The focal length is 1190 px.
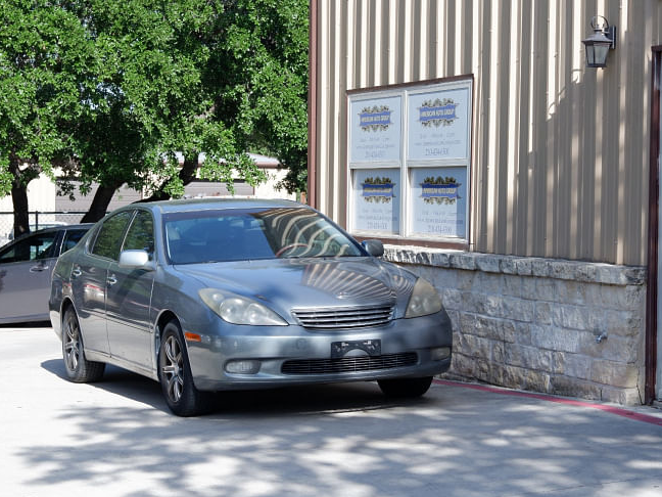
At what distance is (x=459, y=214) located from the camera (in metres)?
11.5

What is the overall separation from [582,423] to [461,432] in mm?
905

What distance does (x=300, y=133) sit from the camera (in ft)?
75.1

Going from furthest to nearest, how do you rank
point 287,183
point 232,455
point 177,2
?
point 287,183
point 177,2
point 232,455

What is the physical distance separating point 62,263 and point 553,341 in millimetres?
4858

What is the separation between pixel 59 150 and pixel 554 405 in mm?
14178

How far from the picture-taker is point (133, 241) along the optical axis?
10296 millimetres

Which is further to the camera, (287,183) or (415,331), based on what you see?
(287,183)

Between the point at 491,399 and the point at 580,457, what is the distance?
8.36 ft

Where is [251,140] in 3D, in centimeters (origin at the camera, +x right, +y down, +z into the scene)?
(-163, -222, 2449)

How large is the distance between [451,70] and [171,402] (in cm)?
449

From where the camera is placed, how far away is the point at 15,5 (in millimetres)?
20193

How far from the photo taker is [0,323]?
1943 cm

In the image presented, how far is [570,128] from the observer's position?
9.86m

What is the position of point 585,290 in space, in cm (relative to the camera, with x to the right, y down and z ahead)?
(204, 34, 956)

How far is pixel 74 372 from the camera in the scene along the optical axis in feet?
37.1

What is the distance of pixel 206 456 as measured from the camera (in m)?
7.41

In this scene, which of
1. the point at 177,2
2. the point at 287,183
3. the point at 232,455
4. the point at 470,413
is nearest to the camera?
the point at 232,455

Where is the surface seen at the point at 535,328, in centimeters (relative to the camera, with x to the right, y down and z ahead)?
(175, 68, 1019)

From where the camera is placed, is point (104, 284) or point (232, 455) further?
point (104, 284)

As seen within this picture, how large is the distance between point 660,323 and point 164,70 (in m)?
13.5

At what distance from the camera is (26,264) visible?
63.0 ft
